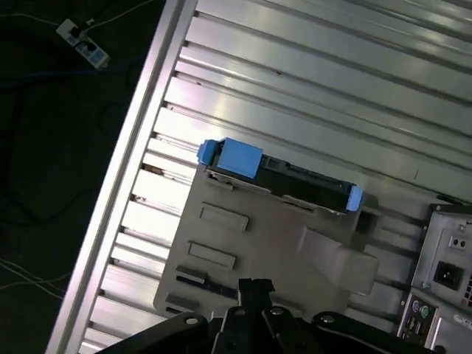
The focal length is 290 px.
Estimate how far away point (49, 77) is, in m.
1.161
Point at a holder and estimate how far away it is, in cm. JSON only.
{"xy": [251, 236], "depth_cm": 33.9}
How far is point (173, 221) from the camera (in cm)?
34.8
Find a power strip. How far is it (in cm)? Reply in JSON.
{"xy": [81, 44], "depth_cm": 115.0}
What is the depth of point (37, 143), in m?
1.152
